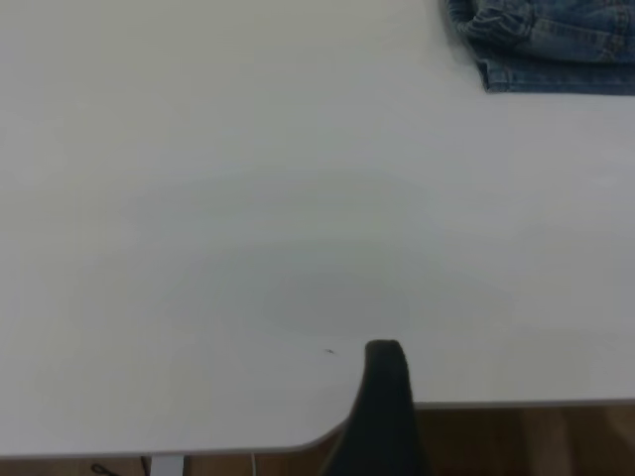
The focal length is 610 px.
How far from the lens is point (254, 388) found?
0.367 meters

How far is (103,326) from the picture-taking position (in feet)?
1.269

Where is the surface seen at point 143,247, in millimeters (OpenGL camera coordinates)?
(-122, -1, -410)

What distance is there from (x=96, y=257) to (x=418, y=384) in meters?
0.225

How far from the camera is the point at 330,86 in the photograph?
460 mm

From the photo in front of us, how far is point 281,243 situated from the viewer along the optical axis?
16.09 inches

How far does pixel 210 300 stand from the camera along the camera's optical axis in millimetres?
393

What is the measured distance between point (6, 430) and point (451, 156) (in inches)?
13.29

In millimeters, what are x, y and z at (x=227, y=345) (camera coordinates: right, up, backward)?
(-60, -63, -379)

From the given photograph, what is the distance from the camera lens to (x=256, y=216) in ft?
1.369

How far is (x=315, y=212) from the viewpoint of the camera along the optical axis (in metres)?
0.418

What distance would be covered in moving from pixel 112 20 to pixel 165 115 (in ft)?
0.341

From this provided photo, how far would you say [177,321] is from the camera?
38.7cm

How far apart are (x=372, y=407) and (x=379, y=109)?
1.240 ft
